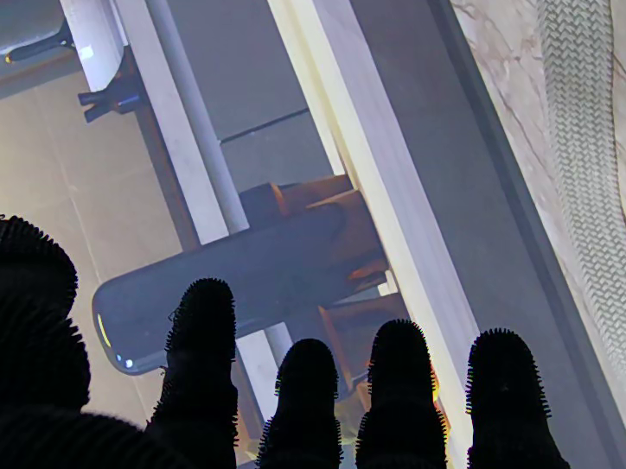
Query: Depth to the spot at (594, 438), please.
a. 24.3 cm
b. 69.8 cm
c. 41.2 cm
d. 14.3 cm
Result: c.
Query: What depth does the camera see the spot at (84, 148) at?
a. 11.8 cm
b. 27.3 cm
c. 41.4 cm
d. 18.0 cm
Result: c.
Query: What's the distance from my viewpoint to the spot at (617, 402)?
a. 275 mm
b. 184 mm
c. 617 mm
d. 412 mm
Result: d.
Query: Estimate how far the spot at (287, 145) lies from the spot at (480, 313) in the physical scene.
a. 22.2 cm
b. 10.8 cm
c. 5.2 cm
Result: a.
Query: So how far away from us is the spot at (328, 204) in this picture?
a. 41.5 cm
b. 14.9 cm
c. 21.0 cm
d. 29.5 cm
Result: a.
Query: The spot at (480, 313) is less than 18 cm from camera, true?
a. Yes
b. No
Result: b.
